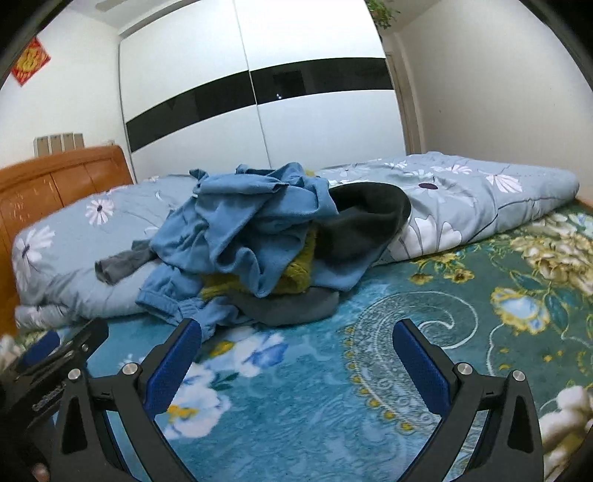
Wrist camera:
Now find how far the yellow-green knit seen at (296, 274) is from the spot at pixel (401, 208). Measure in cm.
14.7 centimetres
Estimate depth: the spot at pixel (343, 71). Measure in cm.
117.4 centimetres
